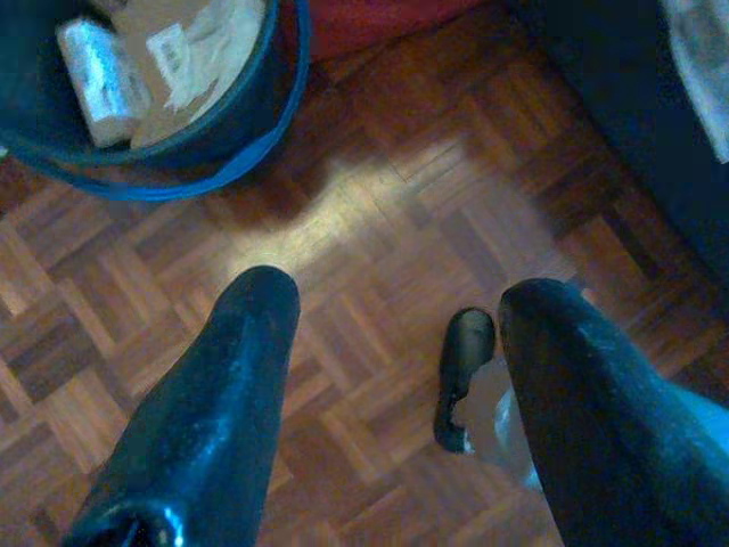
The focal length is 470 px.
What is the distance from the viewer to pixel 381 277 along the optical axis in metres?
0.647

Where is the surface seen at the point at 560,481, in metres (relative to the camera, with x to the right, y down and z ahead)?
(0.032, 0.035, 0.077)

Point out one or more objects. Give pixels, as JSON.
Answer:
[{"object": "dark round bin", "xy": [245, 108]}]

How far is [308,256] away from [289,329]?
56.7cm

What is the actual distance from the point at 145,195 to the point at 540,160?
500mm

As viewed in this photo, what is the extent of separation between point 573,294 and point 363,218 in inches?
22.34

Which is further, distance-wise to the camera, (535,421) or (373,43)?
(373,43)

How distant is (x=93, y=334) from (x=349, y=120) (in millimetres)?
480

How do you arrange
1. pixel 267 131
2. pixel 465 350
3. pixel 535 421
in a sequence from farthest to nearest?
pixel 465 350 → pixel 267 131 → pixel 535 421

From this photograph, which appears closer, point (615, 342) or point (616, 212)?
point (615, 342)

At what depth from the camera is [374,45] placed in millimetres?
621

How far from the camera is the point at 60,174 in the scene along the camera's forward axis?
445 mm

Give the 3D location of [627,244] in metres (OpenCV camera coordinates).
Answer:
(0.355, -0.042, 0.630)

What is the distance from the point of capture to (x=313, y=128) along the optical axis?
0.649m

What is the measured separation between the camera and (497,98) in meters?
0.636

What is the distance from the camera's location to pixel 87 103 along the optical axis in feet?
1.509

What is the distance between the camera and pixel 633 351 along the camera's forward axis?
0.071m

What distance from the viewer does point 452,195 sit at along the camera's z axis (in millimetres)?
640
